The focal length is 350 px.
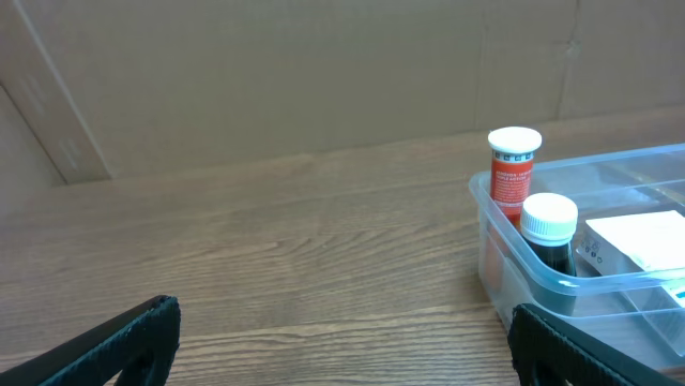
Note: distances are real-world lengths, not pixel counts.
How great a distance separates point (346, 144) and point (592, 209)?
1.281 feet

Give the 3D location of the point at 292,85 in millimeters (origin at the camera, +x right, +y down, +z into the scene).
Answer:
(-82, -174, 559)

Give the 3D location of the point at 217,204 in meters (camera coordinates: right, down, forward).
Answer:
(-0.182, 0.015, 0.503)

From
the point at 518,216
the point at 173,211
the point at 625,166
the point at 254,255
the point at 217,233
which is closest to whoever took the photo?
the point at 518,216

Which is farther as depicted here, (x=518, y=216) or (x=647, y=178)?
(x=647, y=178)

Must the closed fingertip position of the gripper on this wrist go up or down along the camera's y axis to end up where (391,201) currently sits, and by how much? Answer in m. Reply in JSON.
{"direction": "up", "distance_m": 0.024}

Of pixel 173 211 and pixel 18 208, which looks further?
pixel 18 208

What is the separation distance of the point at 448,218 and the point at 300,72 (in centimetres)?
32.6

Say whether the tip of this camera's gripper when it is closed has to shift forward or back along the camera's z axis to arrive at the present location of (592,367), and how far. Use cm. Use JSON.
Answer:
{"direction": "back", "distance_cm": 3.0}

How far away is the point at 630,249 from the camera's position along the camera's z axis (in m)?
0.26

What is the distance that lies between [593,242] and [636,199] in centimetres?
6.1

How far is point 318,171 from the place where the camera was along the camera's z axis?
1.816 ft

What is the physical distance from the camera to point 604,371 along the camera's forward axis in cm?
6.2

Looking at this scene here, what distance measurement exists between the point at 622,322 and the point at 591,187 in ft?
0.44

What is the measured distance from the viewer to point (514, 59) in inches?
21.68

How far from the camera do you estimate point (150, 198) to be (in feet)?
1.79

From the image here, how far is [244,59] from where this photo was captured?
0.54 metres

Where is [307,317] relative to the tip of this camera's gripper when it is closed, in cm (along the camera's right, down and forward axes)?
(-3.1, 7.5, 21.0)

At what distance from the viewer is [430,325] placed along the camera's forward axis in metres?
0.28

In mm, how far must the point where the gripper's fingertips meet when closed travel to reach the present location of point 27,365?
64

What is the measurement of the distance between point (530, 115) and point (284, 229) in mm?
467

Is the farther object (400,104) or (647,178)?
(400,104)

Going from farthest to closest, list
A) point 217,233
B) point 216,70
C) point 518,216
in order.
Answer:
point 216,70
point 217,233
point 518,216

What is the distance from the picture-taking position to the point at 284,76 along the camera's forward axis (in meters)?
0.55

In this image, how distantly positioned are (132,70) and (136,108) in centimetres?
6.3

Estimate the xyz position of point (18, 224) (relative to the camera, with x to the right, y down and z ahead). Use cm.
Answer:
(-50.2, 4.8, 53.1)

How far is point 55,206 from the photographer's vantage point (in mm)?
571
